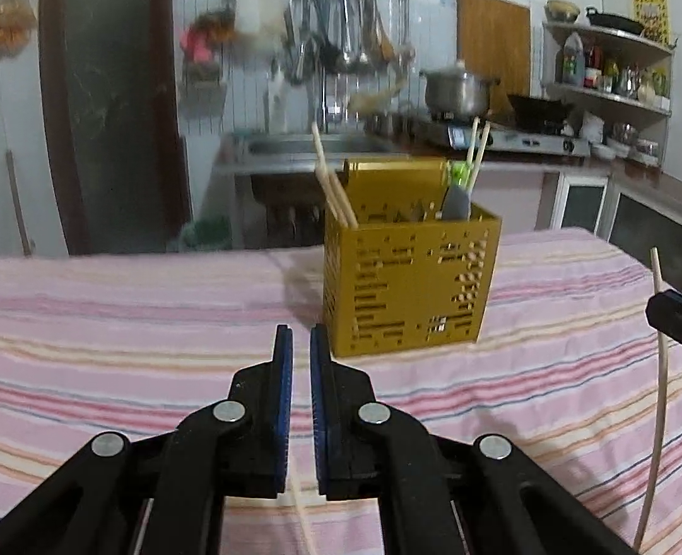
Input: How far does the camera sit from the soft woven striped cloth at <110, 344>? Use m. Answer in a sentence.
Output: From where the picture was taken, the soft woven striped cloth at <110, 344> is about 0.333 meters away.
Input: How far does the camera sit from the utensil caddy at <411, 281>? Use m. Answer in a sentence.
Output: From where the picture was taken, the utensil caddy at <411, 281> is about 0.335 meters away.
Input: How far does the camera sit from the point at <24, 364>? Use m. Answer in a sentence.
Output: From where the picture was taken, the point at <24, 364> is about 0.282 meters away.
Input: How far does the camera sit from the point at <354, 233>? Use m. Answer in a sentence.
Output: From where the picture was taken, the point at <354, 233> is about 0.302 meters away.
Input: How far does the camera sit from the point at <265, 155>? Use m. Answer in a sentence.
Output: From where the picture was taken, the point at <265, 155> is about 1.090 meters away.
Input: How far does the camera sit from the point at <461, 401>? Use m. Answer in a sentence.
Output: From where the picture was taken, the point at <461, 401> is about 0.306 meters away.
